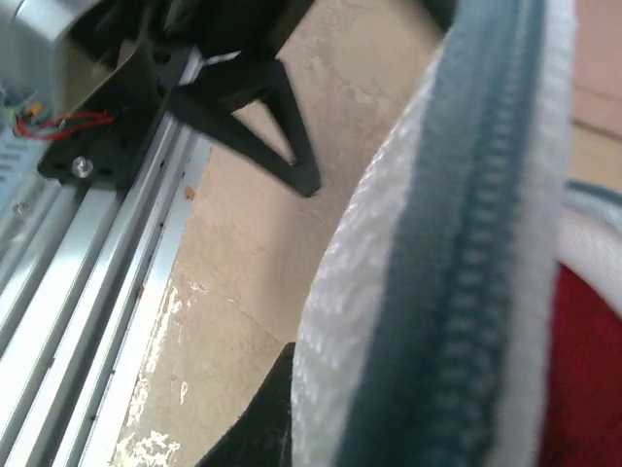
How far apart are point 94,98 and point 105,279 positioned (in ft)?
0.50

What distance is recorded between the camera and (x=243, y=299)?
252mm

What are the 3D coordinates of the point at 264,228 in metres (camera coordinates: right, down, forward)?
(-0.034, -0.002, 0.283)

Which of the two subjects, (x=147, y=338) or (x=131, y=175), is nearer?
(x=147, y=338)

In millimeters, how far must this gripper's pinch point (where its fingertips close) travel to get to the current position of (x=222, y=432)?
43

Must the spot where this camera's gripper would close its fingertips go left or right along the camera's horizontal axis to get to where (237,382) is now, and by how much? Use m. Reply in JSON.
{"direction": "left", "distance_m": 0.044}

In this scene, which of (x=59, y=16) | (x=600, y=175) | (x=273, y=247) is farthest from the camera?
(x=600, y=175)

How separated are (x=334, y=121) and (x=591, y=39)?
21.7 centimetres

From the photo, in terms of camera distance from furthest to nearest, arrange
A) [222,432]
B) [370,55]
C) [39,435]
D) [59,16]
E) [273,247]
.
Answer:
[370,55]
[273,247]
[39,435]
[59,16]
[222,432]

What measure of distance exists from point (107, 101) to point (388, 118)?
24.5 centimetres

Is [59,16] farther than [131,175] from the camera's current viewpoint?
No

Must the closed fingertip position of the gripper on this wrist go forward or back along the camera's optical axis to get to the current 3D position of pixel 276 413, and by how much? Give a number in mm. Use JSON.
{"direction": "back", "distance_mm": 31}

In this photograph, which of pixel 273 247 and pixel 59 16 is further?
pixel 273 247

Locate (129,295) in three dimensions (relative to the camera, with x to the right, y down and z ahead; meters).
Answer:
(-0.120, 0.042, 0.249)

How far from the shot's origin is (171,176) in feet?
1.01

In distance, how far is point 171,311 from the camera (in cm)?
24.3

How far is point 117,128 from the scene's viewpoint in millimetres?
307

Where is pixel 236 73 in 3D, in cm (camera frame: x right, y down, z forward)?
(-3.5, -7.5, 18.0)

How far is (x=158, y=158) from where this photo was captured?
0.31m

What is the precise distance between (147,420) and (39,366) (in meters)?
0.07

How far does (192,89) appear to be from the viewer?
0.17m

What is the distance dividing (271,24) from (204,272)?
16.0 centimetres

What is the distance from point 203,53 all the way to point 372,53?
0.961ft

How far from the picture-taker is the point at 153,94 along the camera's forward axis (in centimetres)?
32.6

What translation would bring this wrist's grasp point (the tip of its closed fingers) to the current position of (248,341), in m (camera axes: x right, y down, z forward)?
(-0.040, 0.035, 0.141)

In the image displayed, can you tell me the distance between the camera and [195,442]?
0.21 m

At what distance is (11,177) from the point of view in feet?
0.94
